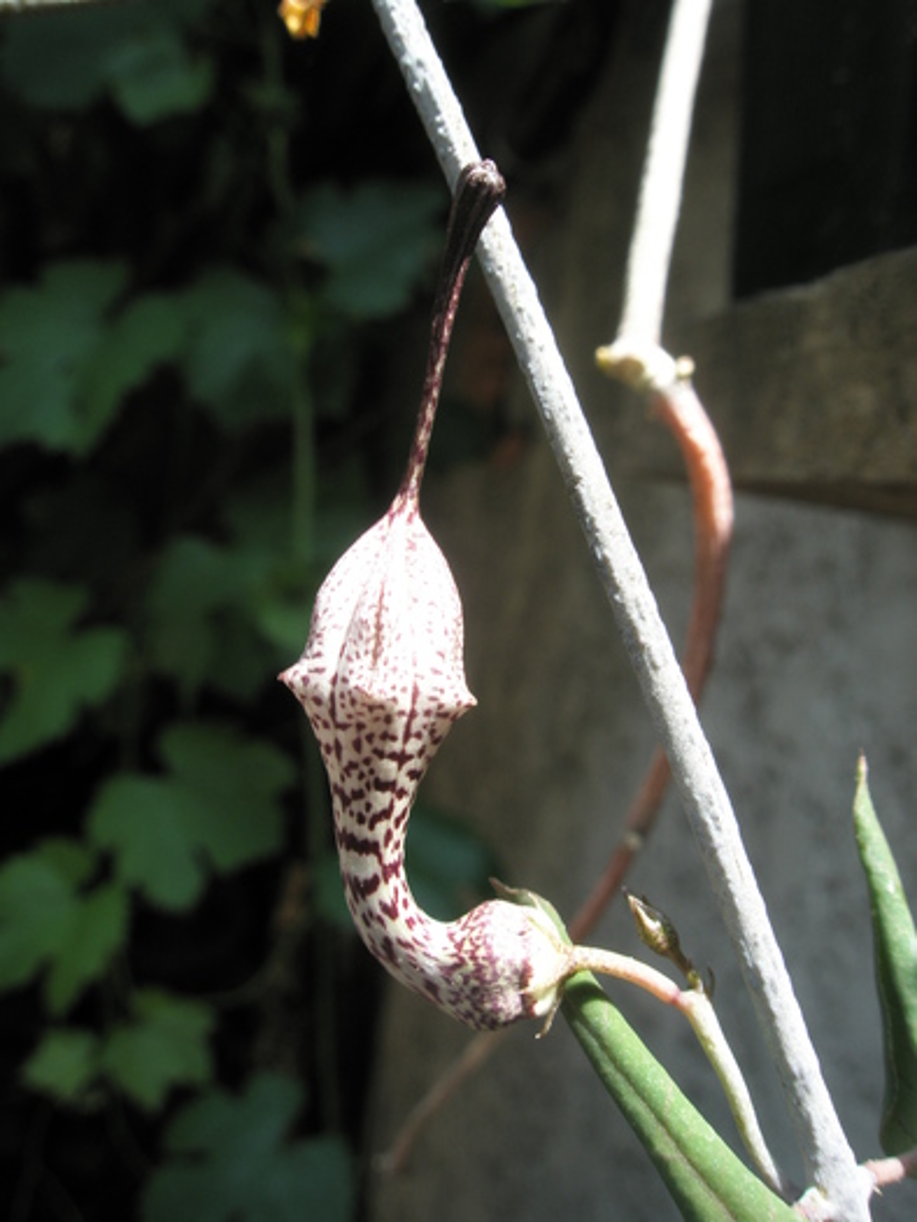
Taking its longest dimension, the speckled flower tube measures about 7 centimeters.
The thin twig at 659,776 and the speckled flower tube differ in depth, and the closer of them is the speckled flower tube.
